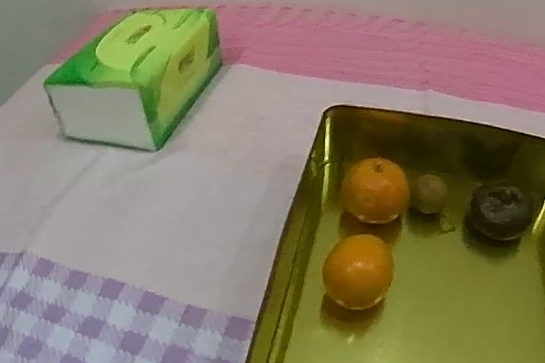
(1) Would a photo of the green tissue box near (128, 87) taken from the same distance as one of the small orange near (356, 269) show it larger?
(A) yes
(B) no
Solution: A
(2) Would the gold tray near (529, 318) be left of centre in a horizontally flipped copy of this image?
(A) no
(B) yes
Solution: B
(3) If the robot grabbed at the view's centre and missed the gold tray near (529, 318), which way should the next attempt move, left or right?
(A) left
(B) right
Solution: B
(4) If you need the shorter item, which of the green tissue box near (128, 87) or the small orange near (356, 269) should you not choose?
(A) the green tissue box
(B) the small orange
Solution: A
